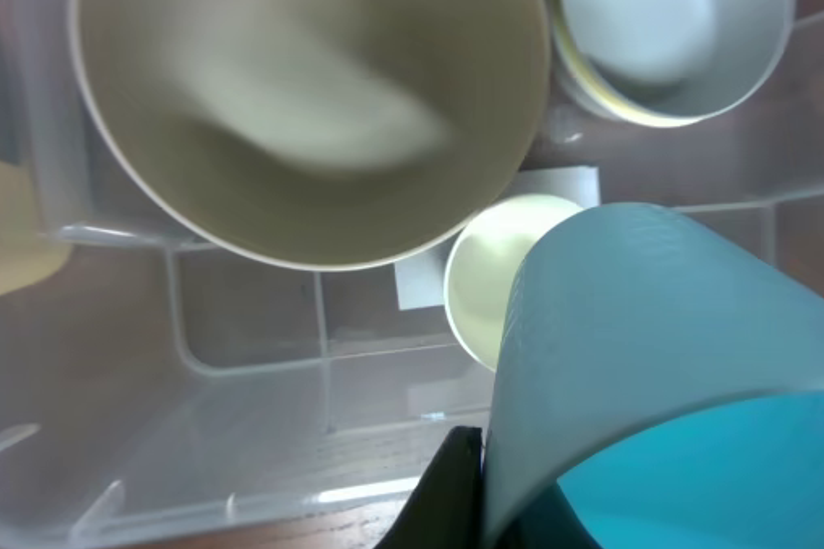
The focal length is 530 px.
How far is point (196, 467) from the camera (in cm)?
19.5
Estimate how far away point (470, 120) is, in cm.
24.4
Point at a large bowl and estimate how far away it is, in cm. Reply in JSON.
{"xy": [313, 122], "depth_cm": 25.2}
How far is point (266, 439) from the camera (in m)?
0.22
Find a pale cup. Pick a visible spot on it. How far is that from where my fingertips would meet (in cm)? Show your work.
Where the fingertips would meet: pixel (472, 452), depth ≈ 9.5 cm
Pale cup: pixel (492, 279), depth ≈ 30.1 cm
Forward = object depth − fingertip depth = 30.1 − 9.5 = 20.6 cm
Right of the fingertips ≈ 1.0 cm
Down from the fingertips ≈ -2.6 cm
Total distance = √(forward² + right² + down²) = √(20.6² + 1.0² + (-2.6)²) = 20.8 cm
